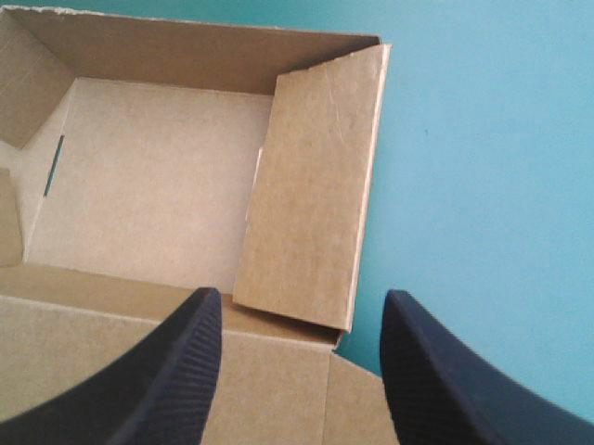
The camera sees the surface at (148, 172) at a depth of 39 cm.
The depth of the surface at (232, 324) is 28 cm.
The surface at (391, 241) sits 36 cm from the camera.
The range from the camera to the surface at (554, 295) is 34 cm.
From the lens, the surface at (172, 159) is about 39 cm away.
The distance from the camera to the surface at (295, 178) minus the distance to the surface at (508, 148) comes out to -6 cm.
